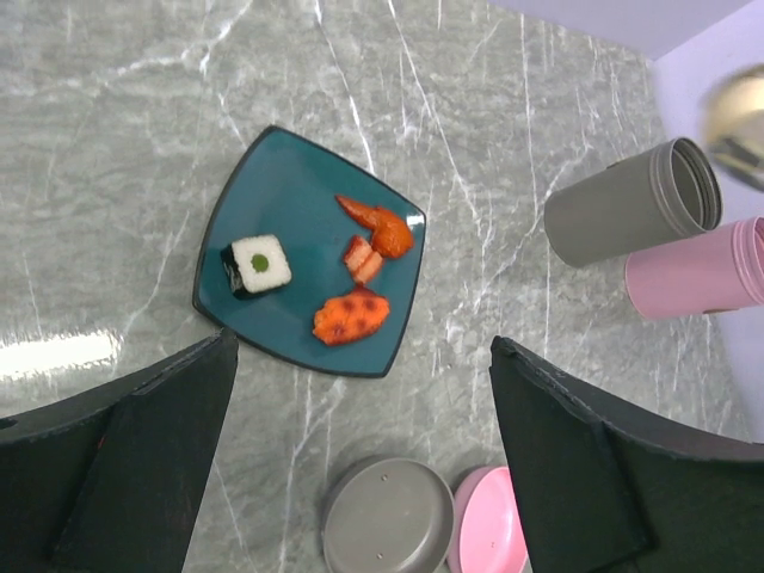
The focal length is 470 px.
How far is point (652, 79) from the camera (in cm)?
82.7
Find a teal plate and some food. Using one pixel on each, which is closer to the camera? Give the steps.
Teal plate: at (279, 191), depth: about 38.8 cm
Food: at (256, 265), depth: about 34.5 cm
Compare the depths: 34.5 < 38.8
Answer: food
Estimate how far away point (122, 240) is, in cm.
33.3
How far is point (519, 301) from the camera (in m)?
0.53
